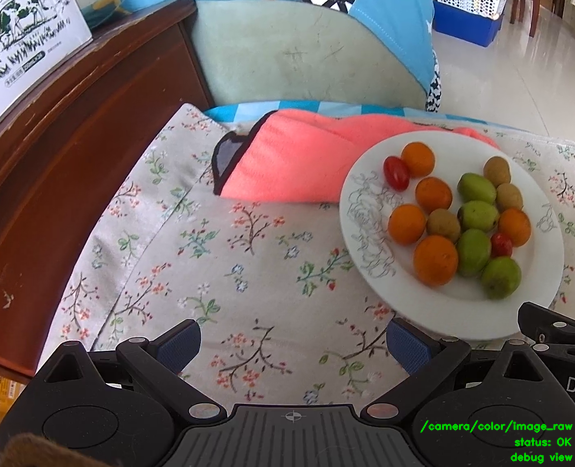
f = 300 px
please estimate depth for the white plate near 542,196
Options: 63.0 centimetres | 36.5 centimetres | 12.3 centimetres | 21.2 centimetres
21.2 centimetres
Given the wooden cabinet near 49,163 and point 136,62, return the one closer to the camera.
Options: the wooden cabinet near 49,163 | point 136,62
the wooden cabinet near 49,163
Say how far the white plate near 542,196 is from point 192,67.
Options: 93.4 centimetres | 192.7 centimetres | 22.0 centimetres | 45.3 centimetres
45.3 centimetres
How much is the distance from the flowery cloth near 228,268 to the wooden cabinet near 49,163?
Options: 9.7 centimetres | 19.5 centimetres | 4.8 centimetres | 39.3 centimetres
19.5 centimetres
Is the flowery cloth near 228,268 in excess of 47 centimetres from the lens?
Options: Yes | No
No
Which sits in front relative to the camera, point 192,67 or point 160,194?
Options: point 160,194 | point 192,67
point 160,194
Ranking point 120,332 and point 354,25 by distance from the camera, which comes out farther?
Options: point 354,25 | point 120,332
point 354,25
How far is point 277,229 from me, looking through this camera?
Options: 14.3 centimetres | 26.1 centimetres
26.1 centimetres
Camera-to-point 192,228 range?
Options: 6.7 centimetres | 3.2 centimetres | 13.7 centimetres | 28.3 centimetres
28.3 centimetres
